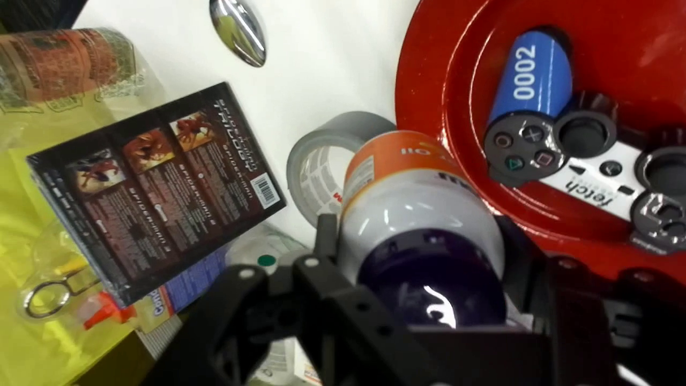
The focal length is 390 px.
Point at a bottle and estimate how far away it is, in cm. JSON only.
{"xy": [422, 251], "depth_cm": 11.9}
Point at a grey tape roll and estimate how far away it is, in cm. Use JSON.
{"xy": [356, 126], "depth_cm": 29.9}
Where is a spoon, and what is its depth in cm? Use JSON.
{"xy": [234, 19], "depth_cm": 34.2}
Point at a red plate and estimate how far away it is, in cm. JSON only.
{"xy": [627, 36], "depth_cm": 22.1}
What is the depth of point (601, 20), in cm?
22.2
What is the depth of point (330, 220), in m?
0.152
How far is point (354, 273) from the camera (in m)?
0.135
